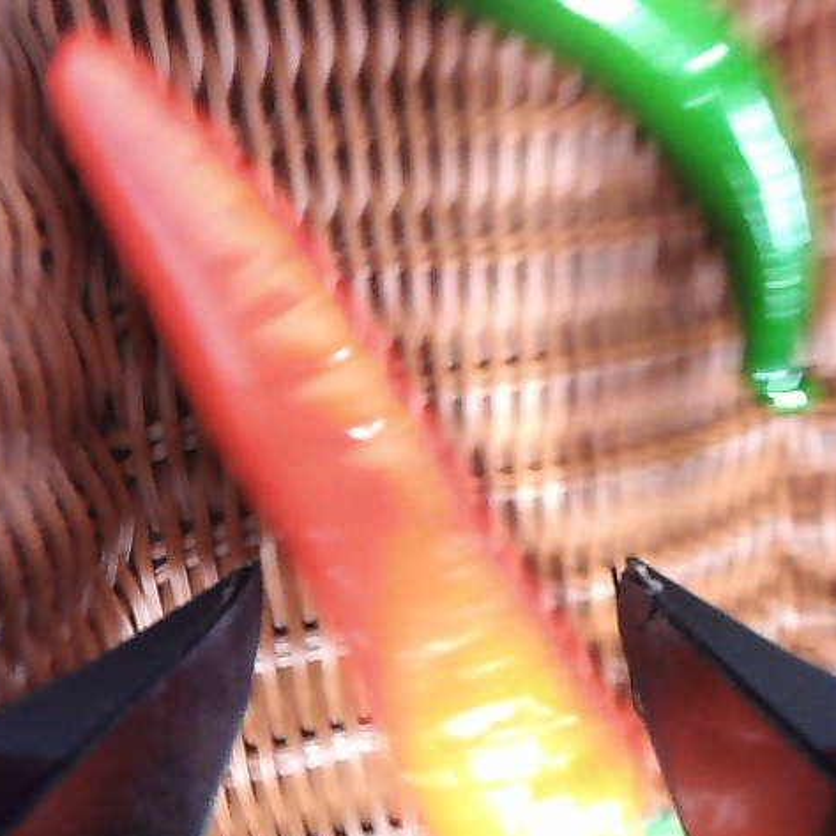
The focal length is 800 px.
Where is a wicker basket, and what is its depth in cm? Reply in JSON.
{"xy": [53, 504], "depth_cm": 12.0}
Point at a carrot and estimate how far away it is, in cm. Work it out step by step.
Position in the image: (518, 752)
Opposite edges: (251, 497), (415, 404)
Size in pixels = √((415 − 251)² + (497 − 404)²) = 189 px
Actual size ≈ 2.9 cm
Distance from the camera = focal length × actual size ÷ size in pixels = 800 × 2.9 ÷ 189 = 12.3 cm
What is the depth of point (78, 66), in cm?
11.7
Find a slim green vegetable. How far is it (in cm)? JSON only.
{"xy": [667, 57], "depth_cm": 12.7}
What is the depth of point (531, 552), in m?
0.159
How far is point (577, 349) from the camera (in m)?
0.155
